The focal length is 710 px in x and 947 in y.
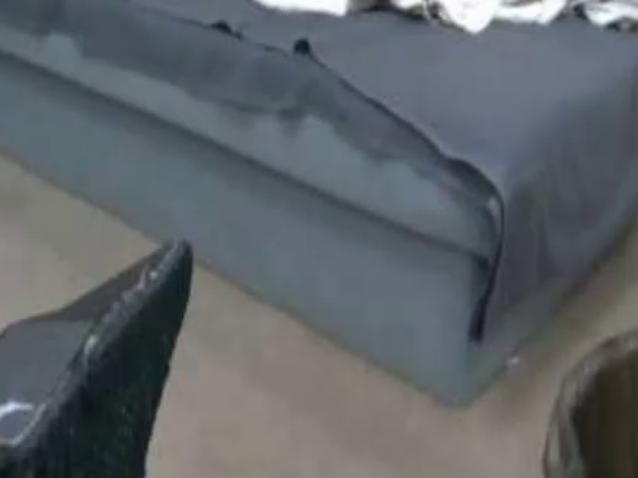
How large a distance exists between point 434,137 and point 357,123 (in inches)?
4.10

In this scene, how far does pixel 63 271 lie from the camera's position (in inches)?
43.82

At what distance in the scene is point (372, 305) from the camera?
886 mm

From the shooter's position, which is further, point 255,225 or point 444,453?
point 255,225

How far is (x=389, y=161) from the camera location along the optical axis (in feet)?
2.59

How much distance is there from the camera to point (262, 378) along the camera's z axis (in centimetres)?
90.7

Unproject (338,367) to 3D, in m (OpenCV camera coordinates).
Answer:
(0.028, 0.125, 0.920)

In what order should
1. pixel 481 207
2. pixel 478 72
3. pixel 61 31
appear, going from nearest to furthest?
1. pixel 481 207
2. pixel 478 72
3. pixel 61 31

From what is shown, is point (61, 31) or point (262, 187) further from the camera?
point (61, 31)

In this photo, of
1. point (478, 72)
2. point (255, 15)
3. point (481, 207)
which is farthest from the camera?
point (255, 15)

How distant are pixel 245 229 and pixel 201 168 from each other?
0.314 feet

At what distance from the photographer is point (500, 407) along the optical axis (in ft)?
2.80

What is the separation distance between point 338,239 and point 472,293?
0.640 feet

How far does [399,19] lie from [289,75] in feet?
0.69

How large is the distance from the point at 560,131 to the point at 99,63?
68.7cm

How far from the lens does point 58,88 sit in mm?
1245

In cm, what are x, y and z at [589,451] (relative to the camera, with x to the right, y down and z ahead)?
(18.9, 11.2, 48.1)

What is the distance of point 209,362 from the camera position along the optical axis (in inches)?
36.64

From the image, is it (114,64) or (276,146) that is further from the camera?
(114,64)

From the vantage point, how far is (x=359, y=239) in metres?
0.87

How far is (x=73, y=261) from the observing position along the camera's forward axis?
1.14 meters

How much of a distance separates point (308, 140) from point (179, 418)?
28.6 cm

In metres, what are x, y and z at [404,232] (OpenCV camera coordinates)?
(0.098, -0.004, 0.811)
